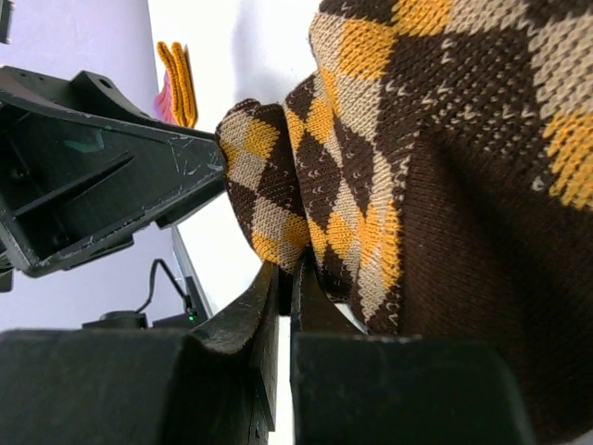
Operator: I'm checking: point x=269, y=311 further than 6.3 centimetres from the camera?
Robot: Yep
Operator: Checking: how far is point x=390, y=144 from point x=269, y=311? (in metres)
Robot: Around 0.048 metres
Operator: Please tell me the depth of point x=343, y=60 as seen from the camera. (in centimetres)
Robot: Around 7.9 centimetres
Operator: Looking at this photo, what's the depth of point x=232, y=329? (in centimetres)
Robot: Around 7.6 centimetres
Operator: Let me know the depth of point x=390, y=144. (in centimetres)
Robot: Around 7.3 centimetres
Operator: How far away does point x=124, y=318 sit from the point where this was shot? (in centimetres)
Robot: Around 46.4 centimetres
